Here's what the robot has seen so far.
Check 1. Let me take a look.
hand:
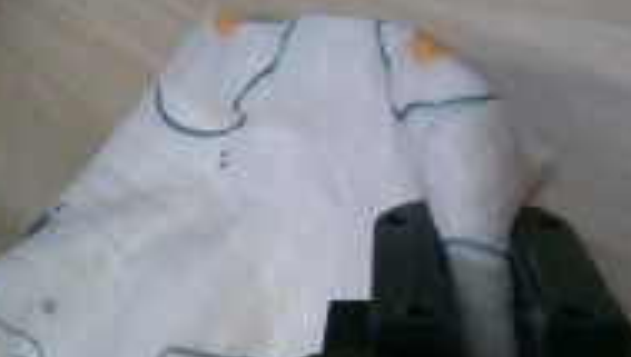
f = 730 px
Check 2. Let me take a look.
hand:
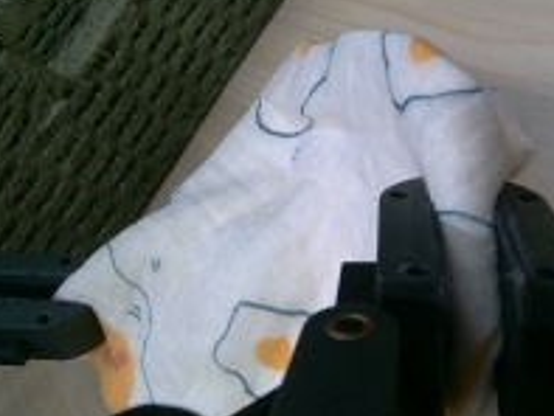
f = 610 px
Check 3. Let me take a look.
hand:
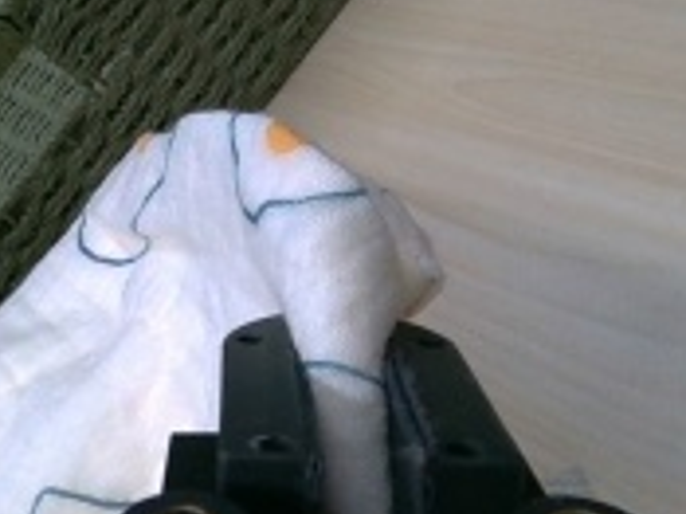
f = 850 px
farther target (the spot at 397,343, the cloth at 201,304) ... The cloth at 201,304
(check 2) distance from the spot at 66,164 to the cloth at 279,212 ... 8 inches
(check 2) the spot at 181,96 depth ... 14 inches
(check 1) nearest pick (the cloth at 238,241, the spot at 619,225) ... The spot at 619,225
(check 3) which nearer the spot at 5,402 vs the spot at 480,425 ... The spot at 480,425
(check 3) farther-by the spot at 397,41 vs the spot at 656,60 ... 3 inches
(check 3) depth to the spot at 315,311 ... 4 inches
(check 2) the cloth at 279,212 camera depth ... 7 inches
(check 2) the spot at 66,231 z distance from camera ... 14 inches
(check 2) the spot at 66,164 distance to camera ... 14 inches
